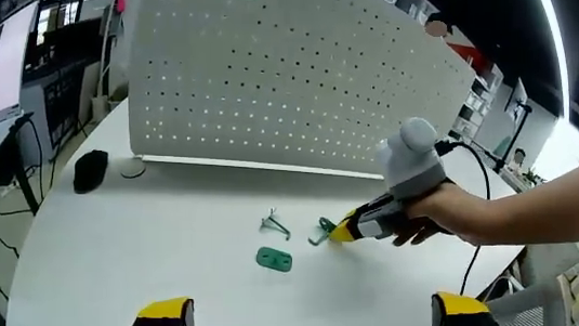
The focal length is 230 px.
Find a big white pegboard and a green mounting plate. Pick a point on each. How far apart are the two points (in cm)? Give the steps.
Big white pegboard: pixel (301, 74), depth: about 33.6 cm
Green mounting plate: pixel (274, 260), depth: about 27.1 cm
Gap across the image: about 27.6 cm
Depth gap = 33.6 - 27.1 = 6.5 cm
Distance = sqrt(gap across the image^2 + depth gap^2) = sqrt(27.6^2 + 6.5^2) = 28.4 cm
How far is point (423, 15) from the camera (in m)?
1.92
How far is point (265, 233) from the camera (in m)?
0.31
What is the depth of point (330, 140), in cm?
44.0
